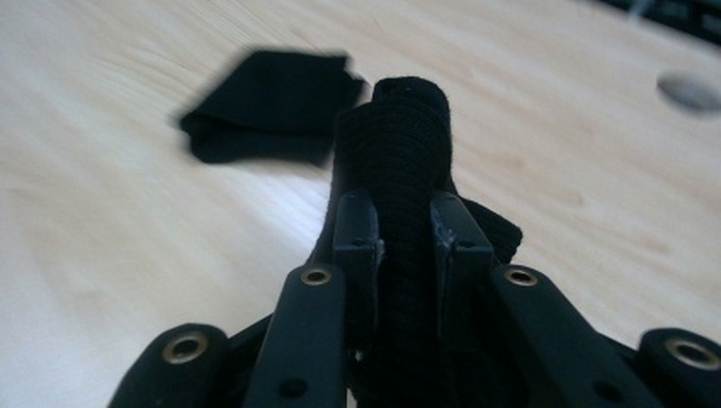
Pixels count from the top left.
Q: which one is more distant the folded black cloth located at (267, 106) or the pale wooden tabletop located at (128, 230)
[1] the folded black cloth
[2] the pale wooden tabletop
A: 1
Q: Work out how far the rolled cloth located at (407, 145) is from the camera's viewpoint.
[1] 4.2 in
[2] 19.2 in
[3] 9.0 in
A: 1
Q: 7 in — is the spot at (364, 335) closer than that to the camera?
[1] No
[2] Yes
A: 2
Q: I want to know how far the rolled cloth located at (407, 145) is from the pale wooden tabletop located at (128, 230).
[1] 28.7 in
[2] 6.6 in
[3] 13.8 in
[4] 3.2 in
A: 2
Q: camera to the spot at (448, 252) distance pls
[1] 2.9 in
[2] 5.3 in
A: 1
